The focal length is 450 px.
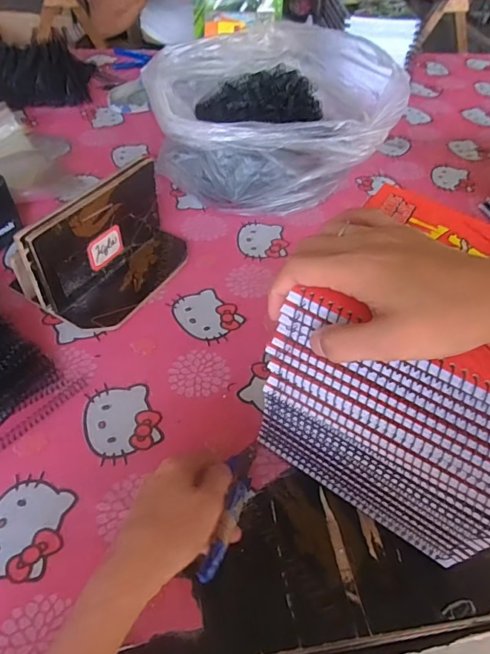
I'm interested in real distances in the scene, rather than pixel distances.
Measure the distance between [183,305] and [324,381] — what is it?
0.301m

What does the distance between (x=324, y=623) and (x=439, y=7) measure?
2613 mm

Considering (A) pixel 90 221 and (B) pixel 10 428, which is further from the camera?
(A) pixel 90 221

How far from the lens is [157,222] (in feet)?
2.072

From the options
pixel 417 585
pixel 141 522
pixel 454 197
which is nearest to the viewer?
pixel 141 522

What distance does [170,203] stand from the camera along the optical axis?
709 millimetres

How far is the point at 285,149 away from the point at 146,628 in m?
0.527

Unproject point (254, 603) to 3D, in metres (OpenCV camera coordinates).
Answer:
(0.008, 0.224, 0.363)

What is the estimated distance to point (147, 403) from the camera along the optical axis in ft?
1.554

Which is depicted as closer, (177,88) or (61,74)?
(177,88)

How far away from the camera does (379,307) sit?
0.240m

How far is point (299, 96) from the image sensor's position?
675mm

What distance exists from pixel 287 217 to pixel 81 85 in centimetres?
58.9

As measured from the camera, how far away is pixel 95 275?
0.569 metres

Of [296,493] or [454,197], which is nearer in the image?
[296,493]

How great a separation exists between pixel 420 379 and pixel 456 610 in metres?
0.242

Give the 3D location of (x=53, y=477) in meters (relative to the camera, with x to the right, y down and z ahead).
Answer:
(-0.180, 0.141, 0.419)

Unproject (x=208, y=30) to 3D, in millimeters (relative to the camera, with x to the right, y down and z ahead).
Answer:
(-83, -683, 1034)

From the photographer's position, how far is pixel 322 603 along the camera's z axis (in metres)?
0.367

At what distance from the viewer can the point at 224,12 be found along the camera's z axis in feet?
3.306

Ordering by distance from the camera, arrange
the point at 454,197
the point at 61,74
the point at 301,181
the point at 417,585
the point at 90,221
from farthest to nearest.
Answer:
the point at 61,74 → the point at 454,197 → the point at 301,181 → the point at 90,221 → the point at 417,585

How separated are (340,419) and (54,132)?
79.1cm

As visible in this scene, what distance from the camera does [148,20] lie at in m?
1.218
